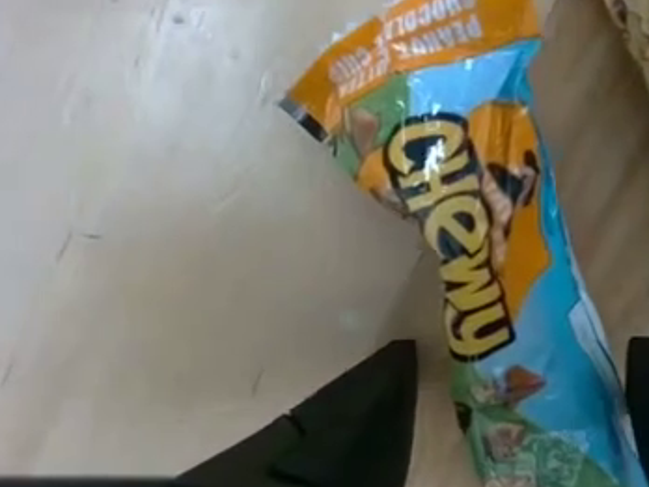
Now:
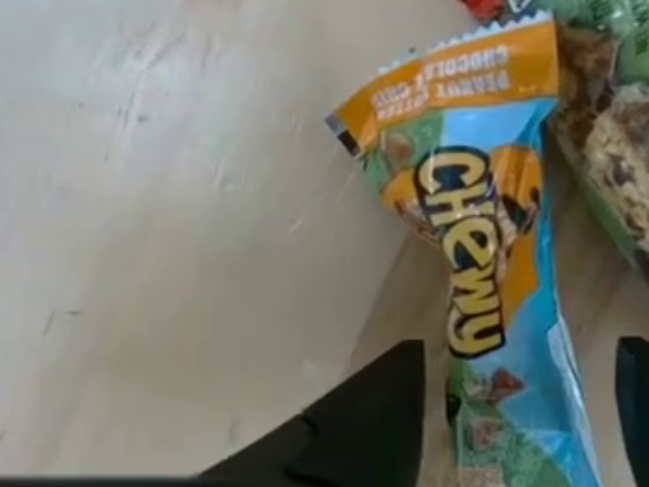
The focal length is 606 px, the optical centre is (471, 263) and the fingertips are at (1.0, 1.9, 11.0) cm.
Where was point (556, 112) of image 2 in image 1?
[643, 37]
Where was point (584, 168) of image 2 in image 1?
out of view
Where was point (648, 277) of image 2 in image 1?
out of view
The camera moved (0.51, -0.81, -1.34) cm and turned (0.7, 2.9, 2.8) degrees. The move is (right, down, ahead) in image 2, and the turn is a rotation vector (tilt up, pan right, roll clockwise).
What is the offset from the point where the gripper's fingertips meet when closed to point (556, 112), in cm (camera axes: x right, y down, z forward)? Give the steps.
Same point in image 1: (643, 37)
Lens distortion: small
Without the rotation = (643, 37) rotated by (-0.7, -2.9, -2.8) degrees = (599, 41)
Disparity in y = 41 - 112 = -71 px
Pixels from centre = 41 - 263 = -222 px
Depth = (focal length * move down - pixels from centre * move ahead) / disparity = (606 * (-0.81) - (-222) * (-1.34)) / (-71) = (-490.86 - 297.48) / (-71) = -788.34 / (-71) = 11.1 cm
Right of the camera = (x - centre x) * depth / focal length = (556 - 471) * 11.1 / 606 = 1.6 cm
Down from the camera = (y - centre y) * depth / focal length = (112 - 263) * 11.1 / 606 = -2.8 cm
Offset = (right, down, depth) - fingertips = (1.6, -2.8, 11.1) - (1.0, 1.9, 11.0) = (0.6, -4.7, 0.1) cm
Between the fingers? no
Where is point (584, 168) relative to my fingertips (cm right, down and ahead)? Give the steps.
Same point in image 1: out of view, so can't triangulate
Depth by eye ≈ 10.8 cm
Right of the camera = (x - centre x) * depth / focal length = (584 - 471) * 10.8 / 606 = 2.0 cm
Down from the camera = (y - centre y) * depth / focal length = (168 - 263) * 10.8 / 606 = -1.7 cm
Offset = (right, down, depth) - fingertips = (2.0, -1.7, 10.8) - (1.0, 1.9, 11.0) = (1.0, -3.6, -0.2) cm
Between the fingers? no
